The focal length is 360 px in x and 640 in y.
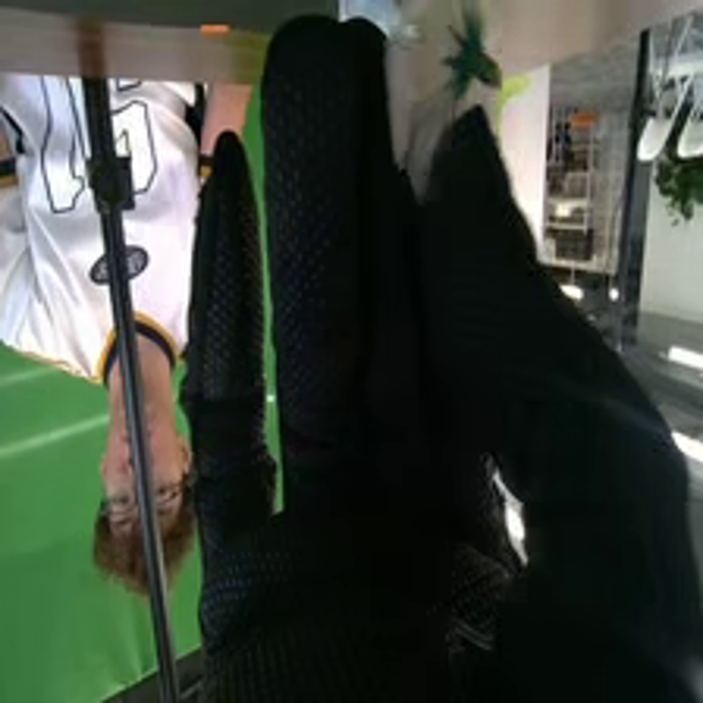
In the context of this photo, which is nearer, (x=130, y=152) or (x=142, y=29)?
(x=142, y=29)

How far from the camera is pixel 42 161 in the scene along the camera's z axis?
0.61 meters

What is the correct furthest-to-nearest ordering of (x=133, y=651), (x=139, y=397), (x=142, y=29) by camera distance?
(x=133, y=651)
(x=139, y=397)
(x=142, y=29)

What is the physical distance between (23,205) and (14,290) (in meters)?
0.10

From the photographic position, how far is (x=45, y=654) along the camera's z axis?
42.14 inches

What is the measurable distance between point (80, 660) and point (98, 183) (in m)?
1.19

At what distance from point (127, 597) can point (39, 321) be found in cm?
71.4

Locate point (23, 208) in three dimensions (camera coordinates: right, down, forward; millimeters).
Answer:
(-592, -141, 629)

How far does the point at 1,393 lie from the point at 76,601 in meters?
0.42

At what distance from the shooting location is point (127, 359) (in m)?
0.38

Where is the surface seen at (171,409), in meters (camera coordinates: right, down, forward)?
(-0.405, 0.075, 0.776)

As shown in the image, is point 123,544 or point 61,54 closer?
point 61,54

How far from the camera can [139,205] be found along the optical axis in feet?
2.25

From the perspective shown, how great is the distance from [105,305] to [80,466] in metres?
0.54

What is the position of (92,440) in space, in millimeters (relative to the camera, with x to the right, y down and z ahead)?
(-789, 156, 1056)

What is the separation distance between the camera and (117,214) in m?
0.36

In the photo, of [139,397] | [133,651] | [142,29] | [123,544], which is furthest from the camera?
[133,651]

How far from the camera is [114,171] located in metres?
0.35

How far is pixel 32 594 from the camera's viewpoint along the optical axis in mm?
1036

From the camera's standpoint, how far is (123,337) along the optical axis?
0.38m

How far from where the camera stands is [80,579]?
109.5 cm

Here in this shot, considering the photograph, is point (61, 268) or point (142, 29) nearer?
point (142, 29)

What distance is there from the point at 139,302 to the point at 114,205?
417mm
